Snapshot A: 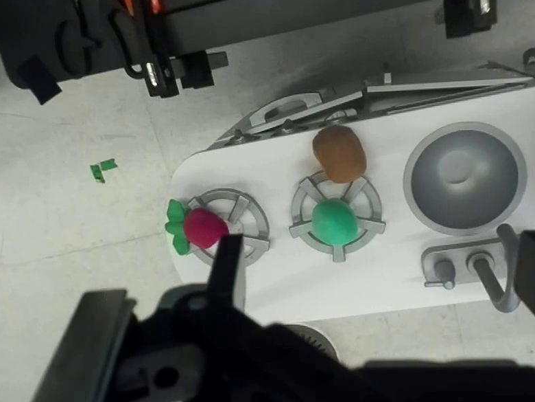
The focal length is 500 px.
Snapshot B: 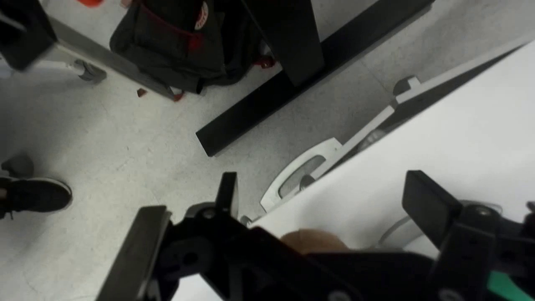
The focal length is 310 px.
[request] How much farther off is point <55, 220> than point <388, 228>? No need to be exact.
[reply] 68 centimetres
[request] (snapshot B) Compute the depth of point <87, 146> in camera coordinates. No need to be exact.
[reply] 91 centimetres
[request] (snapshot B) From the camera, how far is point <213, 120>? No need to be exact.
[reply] 77 centimetres
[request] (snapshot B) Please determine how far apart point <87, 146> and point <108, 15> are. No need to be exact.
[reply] 45 centimetres
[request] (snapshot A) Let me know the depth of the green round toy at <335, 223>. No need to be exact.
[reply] 65 centimetres
